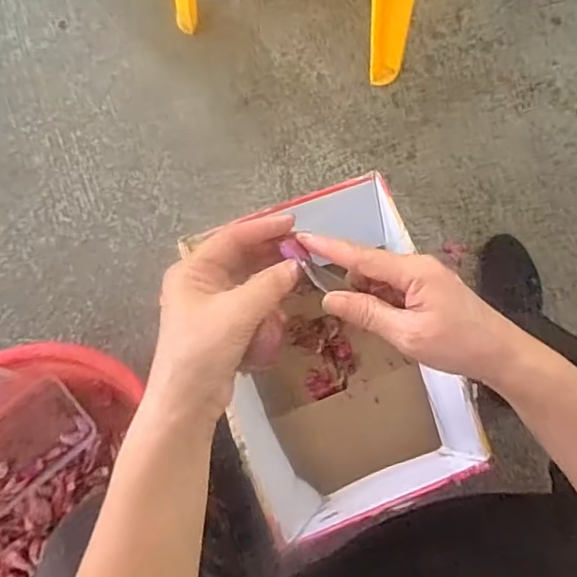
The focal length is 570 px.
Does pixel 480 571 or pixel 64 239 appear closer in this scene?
pixel 480 571

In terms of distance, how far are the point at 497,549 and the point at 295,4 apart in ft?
2.87

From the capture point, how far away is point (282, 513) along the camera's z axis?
2.420 feet

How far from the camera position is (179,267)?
1.187 feet

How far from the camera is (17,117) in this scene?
937 mm

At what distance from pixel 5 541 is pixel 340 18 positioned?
3.042 ft

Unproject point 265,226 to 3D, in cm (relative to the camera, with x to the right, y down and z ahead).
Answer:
(-1.4, -4.2, 37.7)

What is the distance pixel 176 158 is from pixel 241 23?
0.27 meters

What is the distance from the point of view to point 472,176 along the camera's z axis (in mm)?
893

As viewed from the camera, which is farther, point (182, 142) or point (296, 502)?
point (182, 142)

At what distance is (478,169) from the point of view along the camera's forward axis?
89.6 cm

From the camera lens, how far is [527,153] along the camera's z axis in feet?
2.95

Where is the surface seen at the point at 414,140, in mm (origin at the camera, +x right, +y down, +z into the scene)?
(210, -247, 906)

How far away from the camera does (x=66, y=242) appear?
913 mm

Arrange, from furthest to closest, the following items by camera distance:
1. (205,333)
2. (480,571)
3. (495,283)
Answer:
(495,283)
(480,571)
(205,333)

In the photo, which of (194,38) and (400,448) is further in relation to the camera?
(194,38)

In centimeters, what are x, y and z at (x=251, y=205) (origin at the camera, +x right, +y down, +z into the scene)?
(-5.8, -13.6, 90.3)

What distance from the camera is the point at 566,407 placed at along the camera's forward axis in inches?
13.66

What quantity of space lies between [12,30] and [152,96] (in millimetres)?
276

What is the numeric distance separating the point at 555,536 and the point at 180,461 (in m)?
0.31

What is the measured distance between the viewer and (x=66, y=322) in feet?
2.94

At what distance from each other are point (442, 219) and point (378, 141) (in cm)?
16.8

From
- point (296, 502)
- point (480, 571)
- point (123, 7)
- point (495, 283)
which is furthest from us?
point (123, 7)
